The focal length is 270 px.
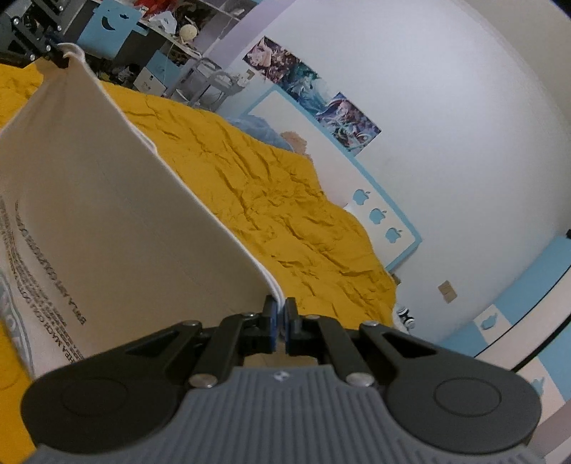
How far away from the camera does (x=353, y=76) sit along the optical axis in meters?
1.659

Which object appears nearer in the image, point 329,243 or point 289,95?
point 329,243

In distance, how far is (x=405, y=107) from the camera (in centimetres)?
159.1

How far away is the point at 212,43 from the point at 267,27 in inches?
19.81

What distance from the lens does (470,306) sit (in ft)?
5.373

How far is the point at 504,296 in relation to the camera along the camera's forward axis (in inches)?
57.73

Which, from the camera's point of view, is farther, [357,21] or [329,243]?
[357,21]

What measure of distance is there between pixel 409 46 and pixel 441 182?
42.84 inches

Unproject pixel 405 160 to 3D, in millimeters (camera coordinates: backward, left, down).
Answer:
(-1664, -862, -558)

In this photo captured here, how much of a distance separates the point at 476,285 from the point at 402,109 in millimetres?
1414

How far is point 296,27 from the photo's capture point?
5.543 ft

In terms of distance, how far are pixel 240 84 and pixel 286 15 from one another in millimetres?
783

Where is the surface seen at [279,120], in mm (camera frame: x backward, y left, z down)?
(-1859, 24, -900)

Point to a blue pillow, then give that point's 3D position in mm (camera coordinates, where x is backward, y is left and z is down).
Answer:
(264, 129), at (-1505, 107, -670)

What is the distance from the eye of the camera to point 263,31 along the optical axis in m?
1.778

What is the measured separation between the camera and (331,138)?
1.783 m

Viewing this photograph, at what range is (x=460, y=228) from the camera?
1602 millimetres

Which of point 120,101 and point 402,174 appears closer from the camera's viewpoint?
point 120,101
